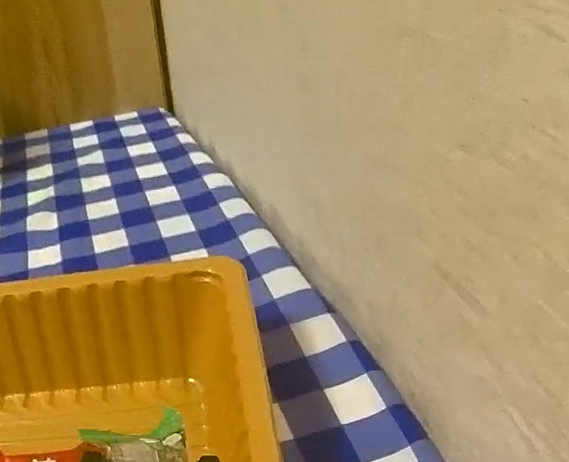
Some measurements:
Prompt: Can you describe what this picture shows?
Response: A yellow-orange ridged plastic tray holding a few colourful packaged items sits on a blue and white checkered cloth beside a plain pale wall.

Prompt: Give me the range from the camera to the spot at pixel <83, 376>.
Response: The spot at pixel <83, 376> sits about 337mm away.

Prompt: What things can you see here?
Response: I can see a yellow-orange plastic tray with some colourful packaging in it, a blue and white checkered cloth, a pale wall and a brown wooden-looking panel.

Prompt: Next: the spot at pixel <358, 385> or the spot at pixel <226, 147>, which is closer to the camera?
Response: The spot at pixel <358, 385>.

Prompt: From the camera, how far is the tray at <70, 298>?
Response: Around 323mm.

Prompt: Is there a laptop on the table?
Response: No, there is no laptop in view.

